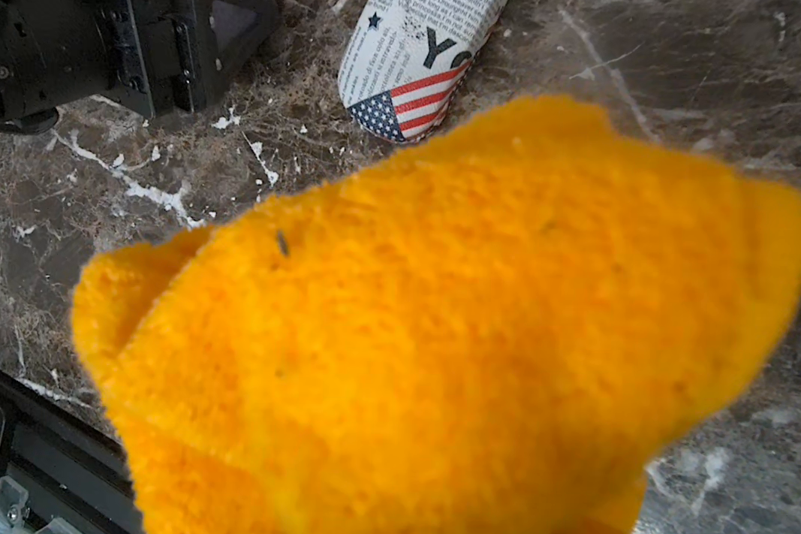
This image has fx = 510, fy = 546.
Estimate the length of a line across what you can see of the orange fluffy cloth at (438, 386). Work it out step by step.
Actual span ≈ 10.0 cm
Edge pixels: (98, 386), (746, 386)
Apparent span = 746 - 98 = 648 px
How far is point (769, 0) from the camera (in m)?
0.22
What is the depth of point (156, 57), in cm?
25.4
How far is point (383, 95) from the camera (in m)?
0.26
